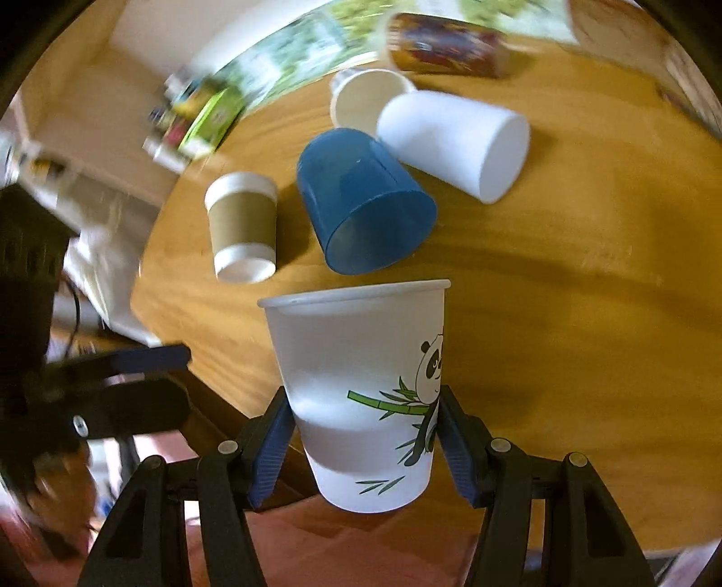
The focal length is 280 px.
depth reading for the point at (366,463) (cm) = 8.5
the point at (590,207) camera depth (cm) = 12.6
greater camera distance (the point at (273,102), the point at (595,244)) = point at (273,102)
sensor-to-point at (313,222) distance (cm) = 16.0
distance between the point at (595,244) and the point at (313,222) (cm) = 17.6
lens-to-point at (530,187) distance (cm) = 14.7
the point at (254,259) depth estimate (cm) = 19.9
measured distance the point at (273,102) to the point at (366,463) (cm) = 50.8
